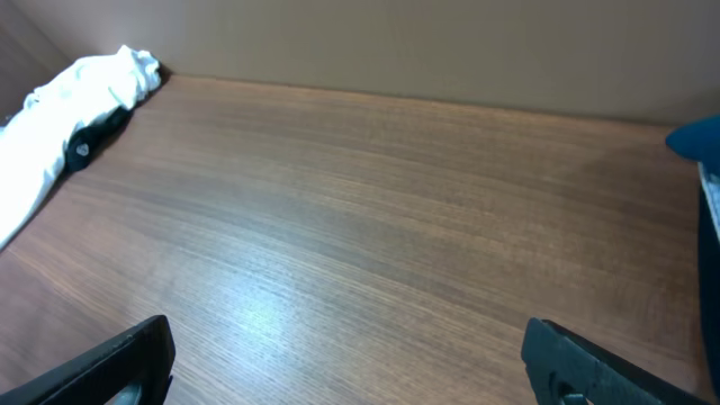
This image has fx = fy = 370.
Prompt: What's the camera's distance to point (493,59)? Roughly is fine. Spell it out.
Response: Thirty-six centimetres

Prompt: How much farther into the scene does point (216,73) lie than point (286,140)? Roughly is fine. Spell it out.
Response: Thirteen centimetres

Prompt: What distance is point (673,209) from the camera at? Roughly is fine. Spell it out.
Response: Thirty centimetres

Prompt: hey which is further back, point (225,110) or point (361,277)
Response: Point (225,110)

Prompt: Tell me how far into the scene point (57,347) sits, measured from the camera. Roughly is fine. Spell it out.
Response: Thirty-seven centimetres

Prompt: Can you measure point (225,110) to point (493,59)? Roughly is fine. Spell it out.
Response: Thirty-eight centimetres

